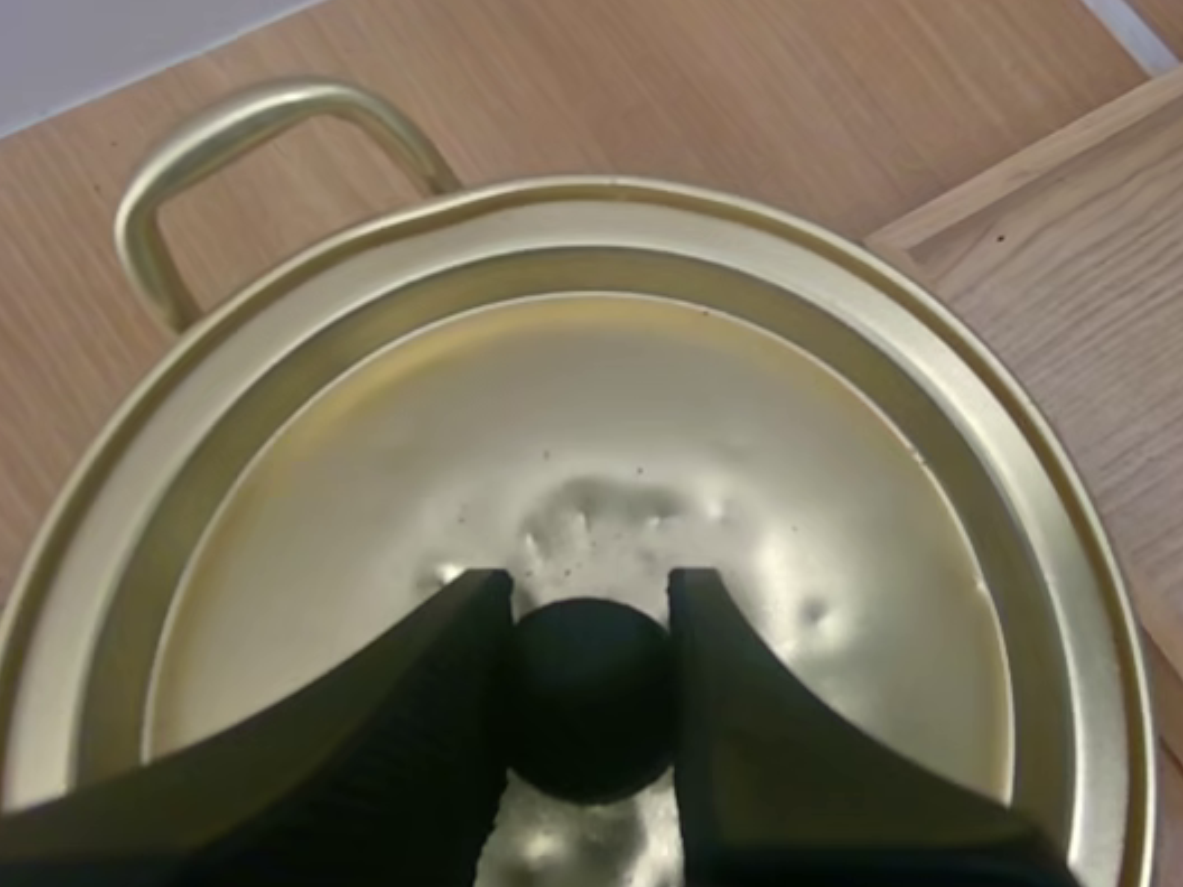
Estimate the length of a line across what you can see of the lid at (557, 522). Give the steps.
Actual span ≈ 16.4 cm
Edges: (72, 479), (1116, 572)
Span in the image = sqrt((1116 - 72)^2 + (572 - 479)^2) = 1048 px
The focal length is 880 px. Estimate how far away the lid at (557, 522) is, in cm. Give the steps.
Depth = focal length * actual span / span in the image = 880 * 16.4 / 1048 = 13.8 cm
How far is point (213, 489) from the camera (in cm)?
13.8
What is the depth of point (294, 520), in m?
0.14
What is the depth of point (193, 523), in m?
0.14
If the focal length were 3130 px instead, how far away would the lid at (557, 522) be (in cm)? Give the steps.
Depth = focal length * actual span / span in the image = 3130 * 16.4 / 1048 = 49.0 cm
